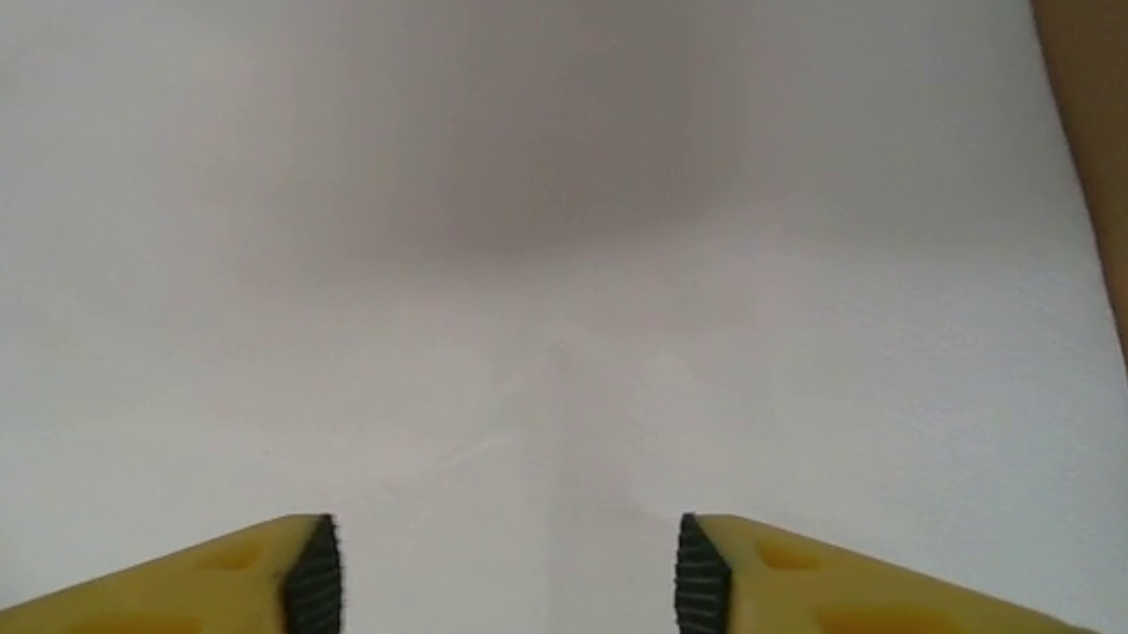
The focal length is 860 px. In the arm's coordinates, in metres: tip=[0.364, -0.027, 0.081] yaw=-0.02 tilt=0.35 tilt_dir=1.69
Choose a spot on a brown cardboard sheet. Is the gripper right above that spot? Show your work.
Brown cardboard sheet: at (1111, 44)
Spot straight below the gripper: (527, 379)
Offset right in the picture ≈ 0.106 m
Offset up in the picture ≈ 0.063 m
Picture right, in the arm's axes = (cos(yaw), sin(yaw)) = (cos(-0.02), sin(-0.02)) = (1.000, -0.020)
Picture up, in the arm's axes = (-sin(yaw), cos(yaw)) = (0.020, 1.000)
Move = offset right × picture right + offset up × picture up = 0.106 × (1.000, -0.020) + 0.063 × (0.020, 1.000) = (0.107, 0.061) m
Target = tip + move = (0.364, -0.027) + (0.107, 0.061) = (0.471, 0.034) m
Distance to move = √(0.107² + 0.061²) = 0.123 m
Lined up (within 0.02 m)? 0.123 ≥ 0.02, so no
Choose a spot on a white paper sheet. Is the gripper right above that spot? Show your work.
White paper sheet: at (545, 160)
Spot straight below the gripper: (527, 379)
Offset right in the picture ≈ 0.003 m
Offset up in the picture ≈ 0.042 m
Picture right, in the arm's axes = (cos(yaw), sin(yaw)) = (cos(-0.02), sin(-0.02)) = (1.000, -0.020)
Picture up, in the arm's axes = (-sin(yaw), cos(yaw)) = (0.020, 1.000)
Move = offset right × picture right + offset up × picture up = 0.003 × (1.000, -0.020) + 0.042 × (0.020, 1.000) = (0.004, 0.042) m
Target = tip + move = (0.364, -0.027) + (0.004, 0.042) = (0.368, 0.015) m
Distance to move = √(0.004² + 0.042²) = 0.042 m
Lined up (within 0.02 m)? 0.042 ≥ 0.02, so no
